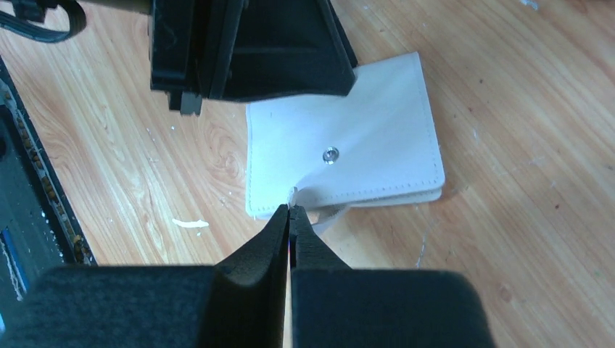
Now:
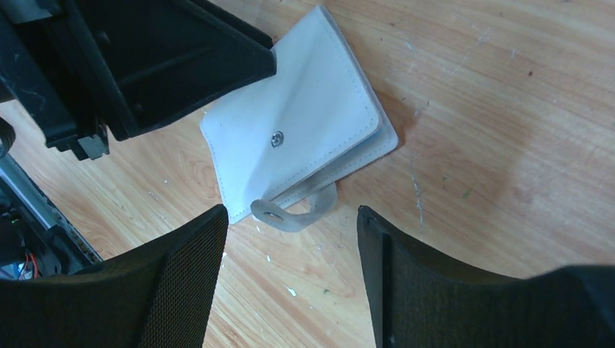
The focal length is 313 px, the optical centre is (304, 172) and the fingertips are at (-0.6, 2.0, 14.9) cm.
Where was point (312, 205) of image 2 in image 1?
[318, 219]
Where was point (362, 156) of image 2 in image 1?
[392, 204]
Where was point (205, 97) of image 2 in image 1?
[286, 91]
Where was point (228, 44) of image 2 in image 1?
[330, 53]
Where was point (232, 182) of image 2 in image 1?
[264, 175]
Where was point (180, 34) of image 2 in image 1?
[300, 27]
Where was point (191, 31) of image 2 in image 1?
[309, 28]
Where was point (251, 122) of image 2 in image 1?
[305, 126]
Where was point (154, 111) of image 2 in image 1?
[238, 83]
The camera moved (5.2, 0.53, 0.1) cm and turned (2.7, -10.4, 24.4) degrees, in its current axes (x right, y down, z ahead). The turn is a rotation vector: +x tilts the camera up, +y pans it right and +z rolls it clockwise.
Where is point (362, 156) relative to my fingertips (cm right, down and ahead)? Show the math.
Match in image 1: (392, 204)
Lens distortion: small
With the camera's turn undone = (392, 204) rotated by (-2.7, 10.4, -24.4) degrees = (465, 167)
Parallax in x = 465 - 362 = 103 px
Pixels from centre = 465 - 304 = 161 px
Depth = (focal length · move right - pixels from centre · move ahead) / parallax = (313 · 5.2 - 161 · 0.1) / 103 = (1627.6 - 16.1) / 103 = 1611.5 / 103 = 15.6 cm
Right of the camera = (x - centre x) · depth / focal length = (362 - 304) · 15.6 / 313 = 2.9 cm
Down from the camera = (y - centre y) · depth / focal length = (156 - 172) · 15.6 / 313 = -0.8 cm
From the fingertips = (right, down, depth) - fingertips = (2.9, -0.8, 15.6) - (-0.6, 2.0, 14.9) = (3.5, -2.8, 0.7) cm
Would closing now pinch that exact spot? no
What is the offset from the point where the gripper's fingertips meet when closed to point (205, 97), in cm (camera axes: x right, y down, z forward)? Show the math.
Match in image 1: (286, 91)
Lens distortion: small
With the camera's turn undone = (286, 91) rotated by (-2.7, 10.4, -24.4) degrees = (313, 109)
Parallax in x = 313 - 205 = 108 px
Pixels from centre = 313 - 304 = 9 px
Depth = (focal length · move right - pixels from centre · move ahead) / parallax = (313 · 5.2 - 9 · 0.1) / 108 = (1627.6 - 0.9) / 108 = 1626.7 / 108 = 15.1 cm
Right of the camera = (x - centre x) · depth / focal length = (205 - 304) · 15.1 / 313 = -4.8 cm
Down from the camera = (y - centre y) · depth / focal length = (97 - 172) · 15.1 / 313 = -3.6 cm
From the fingertips = (right, down, depth) - fingertips = (-4.8, -3.6, 15.1) - (-0.6, 2.0, 14.9) = (-4.2, -5.6, 0.2) cm
Would closing now pinch that exact spot? no
